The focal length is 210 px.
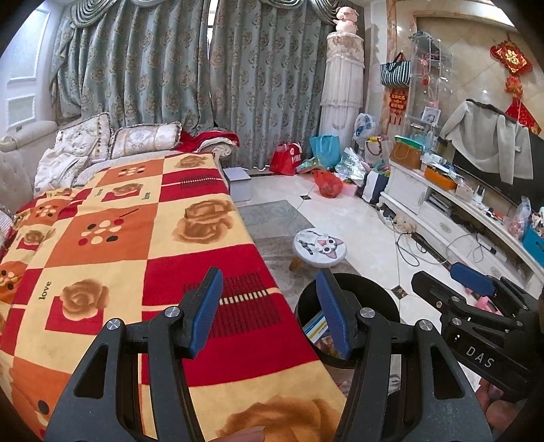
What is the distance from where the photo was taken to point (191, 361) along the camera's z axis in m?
0.223

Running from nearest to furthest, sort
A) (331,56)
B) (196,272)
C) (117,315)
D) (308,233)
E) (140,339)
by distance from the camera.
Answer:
1. (140,339)
2. (117,315)
3. (196,272)
4. (308,233)
5. (331,56)

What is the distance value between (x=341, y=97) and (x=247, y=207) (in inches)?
62.50

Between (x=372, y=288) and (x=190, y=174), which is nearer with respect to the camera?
(x=372, y=288)

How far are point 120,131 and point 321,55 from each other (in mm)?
2284

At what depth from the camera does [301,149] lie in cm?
224.1

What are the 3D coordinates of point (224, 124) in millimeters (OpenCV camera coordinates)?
(-483, -1049, 2041)

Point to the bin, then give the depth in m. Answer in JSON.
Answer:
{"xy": [374, 299], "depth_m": 0.381}

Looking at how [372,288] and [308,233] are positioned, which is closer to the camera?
[372,288]

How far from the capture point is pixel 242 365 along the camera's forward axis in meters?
0.230

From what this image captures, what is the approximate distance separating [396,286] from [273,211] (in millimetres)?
993

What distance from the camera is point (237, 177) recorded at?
1.592 m

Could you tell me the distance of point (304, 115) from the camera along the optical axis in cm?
222.6

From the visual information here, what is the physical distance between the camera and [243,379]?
0.212 m

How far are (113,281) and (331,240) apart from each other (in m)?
0.931

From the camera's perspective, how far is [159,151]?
141.9cm

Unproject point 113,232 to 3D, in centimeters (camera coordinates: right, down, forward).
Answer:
(-40.7, 2.7, 43.7)

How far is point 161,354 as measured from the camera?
54 mm
